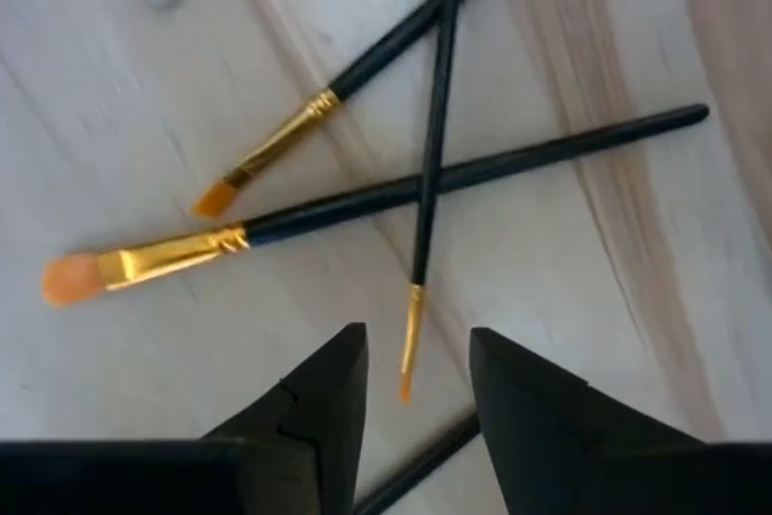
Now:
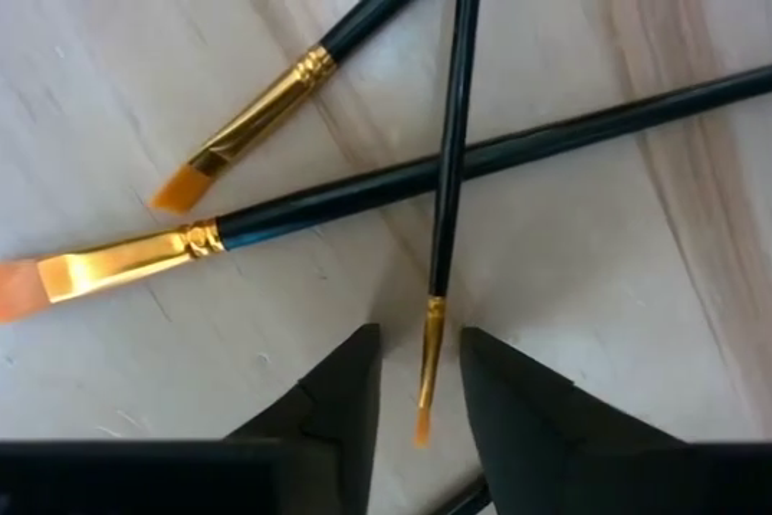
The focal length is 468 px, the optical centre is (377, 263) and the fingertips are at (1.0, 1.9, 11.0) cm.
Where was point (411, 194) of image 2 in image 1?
[398, 205]
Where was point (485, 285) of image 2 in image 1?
[455, 277]
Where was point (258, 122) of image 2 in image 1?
[278, 147]
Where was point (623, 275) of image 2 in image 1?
[560, 270]
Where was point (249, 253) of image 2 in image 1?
[267, 251]
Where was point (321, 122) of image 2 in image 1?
[326, 147]
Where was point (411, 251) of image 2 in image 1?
[396, 249]
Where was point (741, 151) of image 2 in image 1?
[651, 176]
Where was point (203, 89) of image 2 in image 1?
[231, 119]
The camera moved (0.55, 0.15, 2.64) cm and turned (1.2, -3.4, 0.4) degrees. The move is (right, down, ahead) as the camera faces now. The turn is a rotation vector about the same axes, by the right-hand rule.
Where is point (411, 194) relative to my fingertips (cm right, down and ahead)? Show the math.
In image 1: (398, 205)
Lens distortion: small
With the camera's turn undone = (398, 205) rotated by (-1.2, 3.4, -0.4) degrees = (425, 214)
Shift in y = 214 - 194 = 20 px
Pixels from centre = 214 - 263 = -49 px
Depth = (focal length · move down - pixels from centre · move ahead) / shift = (468 · 0.15 - (-49) · 2.64) / 20 = (70.2 - (-129.36)) / 20 = 199.56 / 20 = 10.0 cm
Right of the camera = (x - centre x) · depth / focal length = (411 - 377) · 10.0 / 468 = 0.7 cm
Down from the camera = (y - centre y) · depth / focal length = (194 - 263) · 10.0 / 468 = -1.5 cm
Offset = (right, down, depth) - fingertips = (0.7, -1.5, 10.0) - (1.0, 1.9, 11.0) = (-0.3, -3.4, -1.0) cm
Would closing now pinch that exact spot? no
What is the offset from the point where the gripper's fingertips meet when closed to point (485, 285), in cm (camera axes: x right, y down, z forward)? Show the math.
In image 1: (455, 277)
Lens distortion: small
With the camera's turn undone = (455, 277) rotated by (-1.2, 3.4, -0.4) degrees = (484, 286)
Shift in x = 484 - 485 = -1 px, too small to triangulate
Estimated depth ≈ 10.6 cm
Right of the camera = (x - centre x) · depth / focal length = (485 - 377) · 10.6 / 468 = 2.4 cm
Down from the camera = (y - centre y) · depth / focal length = (285 - 263) · 10.6 / 468 = 0.5 cm
Offset = (right, down, depth) - fingertips = (2.4, 0.5, 10.6) - (1.0, 1.9, 11.0) = (1.4, -1.4, -0.4) cm
Would closing now pinch that exact spot? maybe
